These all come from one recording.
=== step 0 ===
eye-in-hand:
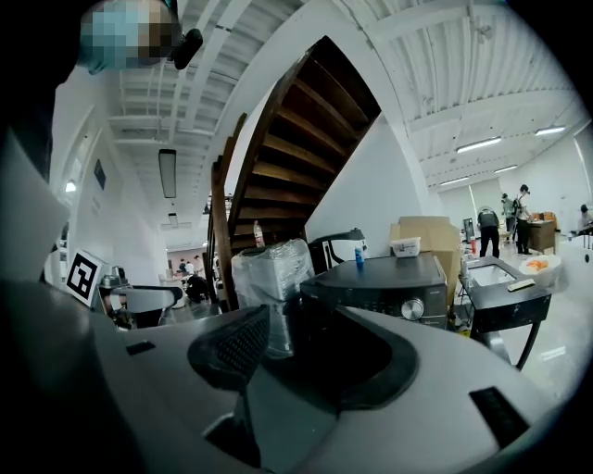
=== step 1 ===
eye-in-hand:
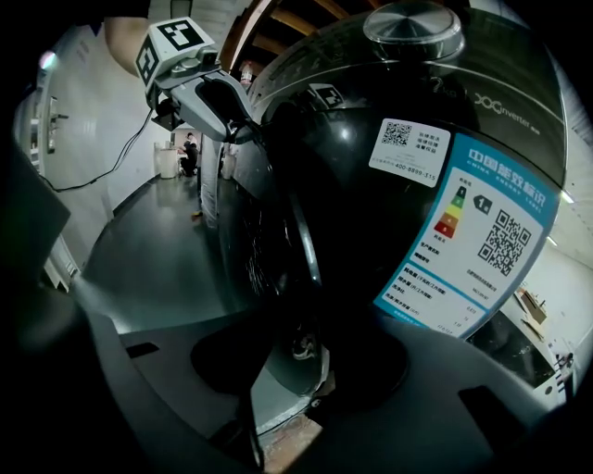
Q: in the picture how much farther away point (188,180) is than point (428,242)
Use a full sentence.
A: Point (188,180) is farther from the camera than point (428,242) by 2.48m.
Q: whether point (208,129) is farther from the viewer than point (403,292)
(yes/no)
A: yes
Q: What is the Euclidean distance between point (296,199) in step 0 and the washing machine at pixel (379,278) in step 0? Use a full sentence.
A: The distance separating point (296,199) in step 0 and the washing machine at pixel (379,278) in step 0 is roughly 1.59m.
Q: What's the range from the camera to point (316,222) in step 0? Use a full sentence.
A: From where the picture was taken, point (316,222) in step 0 is about 2.28m away.
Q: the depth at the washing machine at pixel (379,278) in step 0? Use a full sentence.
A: From the lens, the washing machine at pixel (379,278) in step 0 is about 0.48m away.
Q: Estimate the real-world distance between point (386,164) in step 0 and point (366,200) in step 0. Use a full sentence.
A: The direct distance between point (386,164) in step 0 and point (366,200) in step 0 works out to 0.54m.
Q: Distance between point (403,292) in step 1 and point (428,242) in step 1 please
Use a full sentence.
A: The actual distance between point (403,292) in step 1 and point (428,242) in step 1 is close to 0.03m.
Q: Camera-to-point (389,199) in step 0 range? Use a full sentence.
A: Point (389,199) in step 0 has a depth from the camera of 1.53m.
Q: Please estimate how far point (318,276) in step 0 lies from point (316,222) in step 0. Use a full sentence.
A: The vector from point (318,276) in step 0 to point (316,222) in step 0 has a length of 1.61m.
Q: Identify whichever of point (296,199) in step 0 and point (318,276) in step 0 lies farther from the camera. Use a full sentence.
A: Checking point (296,199) in step 0 against point (318,276) in step 0, the farther from the camera turns out to be point (296,199) in step 0.
